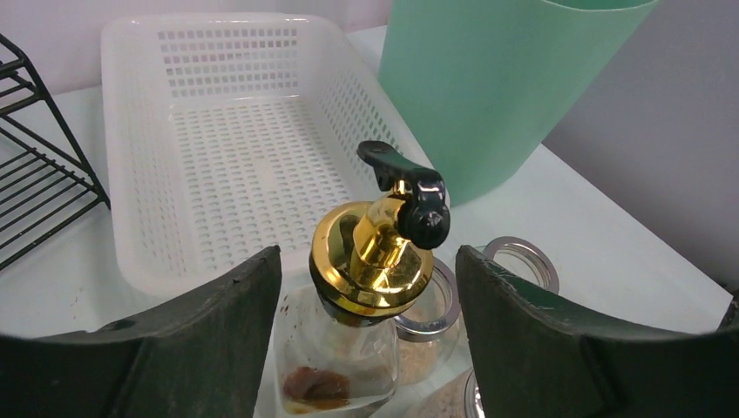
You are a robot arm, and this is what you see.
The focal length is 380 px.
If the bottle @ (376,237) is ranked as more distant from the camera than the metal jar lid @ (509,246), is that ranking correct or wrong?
wrong

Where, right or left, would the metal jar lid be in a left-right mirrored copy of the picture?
left

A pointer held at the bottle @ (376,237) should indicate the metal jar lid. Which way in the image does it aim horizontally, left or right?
right

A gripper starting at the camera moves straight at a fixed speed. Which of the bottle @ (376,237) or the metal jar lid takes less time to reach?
the bottle

